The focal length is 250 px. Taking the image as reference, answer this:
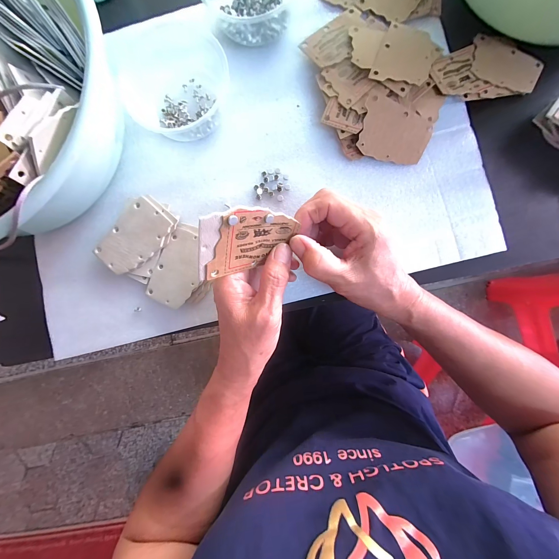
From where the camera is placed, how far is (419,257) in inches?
10.65

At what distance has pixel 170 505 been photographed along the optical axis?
0.766 ft

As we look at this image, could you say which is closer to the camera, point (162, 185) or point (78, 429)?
point (162, 185)

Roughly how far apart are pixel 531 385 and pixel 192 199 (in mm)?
390

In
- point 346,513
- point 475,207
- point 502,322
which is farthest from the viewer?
point 502,322

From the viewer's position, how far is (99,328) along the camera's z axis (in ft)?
0.955

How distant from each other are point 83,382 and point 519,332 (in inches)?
67.56

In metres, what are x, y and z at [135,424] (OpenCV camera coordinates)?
(-0.609, 0.614, 1.055)

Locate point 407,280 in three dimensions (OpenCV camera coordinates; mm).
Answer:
(112, 1, 219)

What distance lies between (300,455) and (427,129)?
1.172 feet

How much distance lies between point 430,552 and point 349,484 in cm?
6.3

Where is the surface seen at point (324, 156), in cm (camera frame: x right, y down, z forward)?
(5.1, -13.9, 28.2)

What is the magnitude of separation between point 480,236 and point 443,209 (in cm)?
4.7

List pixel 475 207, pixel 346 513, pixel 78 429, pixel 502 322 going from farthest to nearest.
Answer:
pixel 78 429 → pixel 502 322 → pixel 475 207 → pixel 346 513

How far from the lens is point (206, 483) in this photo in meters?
0.242

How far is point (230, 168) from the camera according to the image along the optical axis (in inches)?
11.41

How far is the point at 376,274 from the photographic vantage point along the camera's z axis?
0.658 ft

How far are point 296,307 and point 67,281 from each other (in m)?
0.323

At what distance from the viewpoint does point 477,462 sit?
1.640ft

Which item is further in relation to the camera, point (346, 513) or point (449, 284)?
point (449, 284)

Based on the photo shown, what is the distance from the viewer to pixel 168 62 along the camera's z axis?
11.31 inches

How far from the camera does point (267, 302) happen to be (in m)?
0.197

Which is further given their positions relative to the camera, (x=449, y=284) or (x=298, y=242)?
(x=449, y=284)
